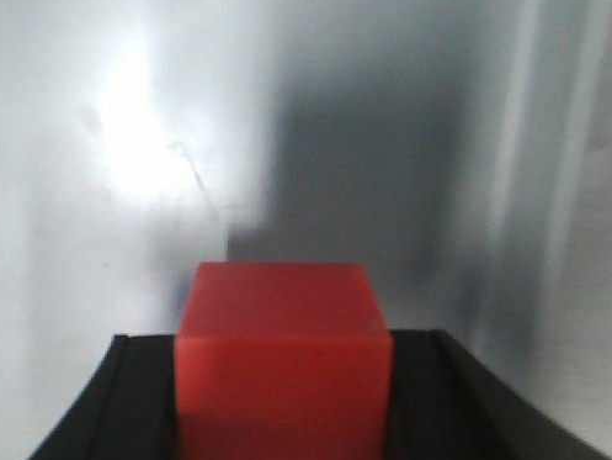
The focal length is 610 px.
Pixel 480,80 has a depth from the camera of 15 centimetres.
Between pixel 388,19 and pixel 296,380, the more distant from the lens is pixel 388,19.
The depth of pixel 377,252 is 16 centimetres.
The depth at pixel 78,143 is 15 centimetres.
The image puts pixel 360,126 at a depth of 15 centimetres.
